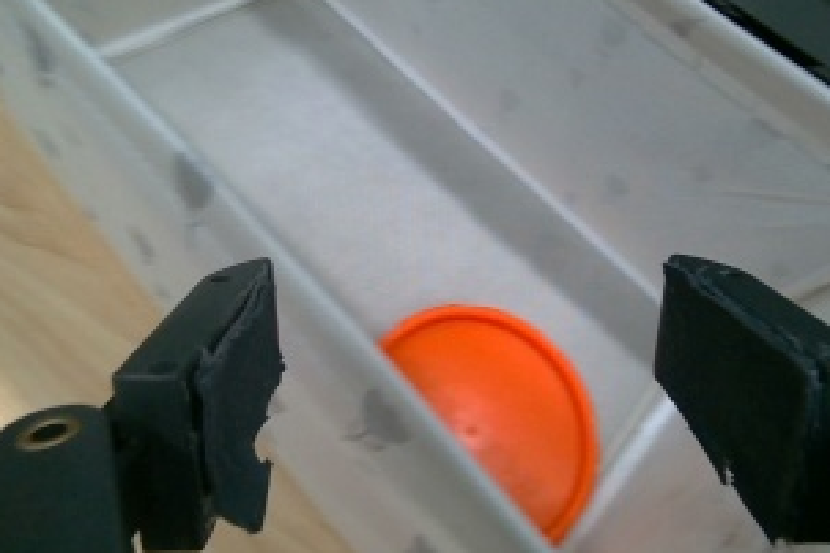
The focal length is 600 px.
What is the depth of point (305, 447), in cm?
25.9
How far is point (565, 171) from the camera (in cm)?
44.1
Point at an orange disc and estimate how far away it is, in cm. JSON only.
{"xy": [488, 370], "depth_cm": 36.2}
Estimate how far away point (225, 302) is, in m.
0.08
